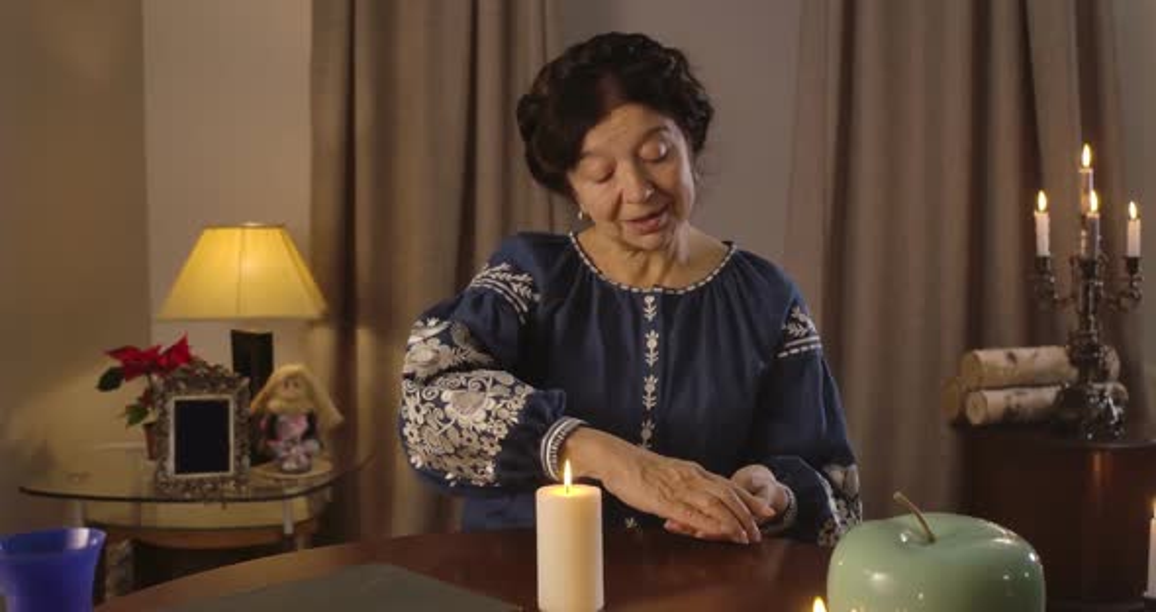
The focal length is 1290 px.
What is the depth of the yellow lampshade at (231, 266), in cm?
267.4
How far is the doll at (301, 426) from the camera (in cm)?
263.3
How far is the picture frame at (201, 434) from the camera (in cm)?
247.1
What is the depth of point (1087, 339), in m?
2.598
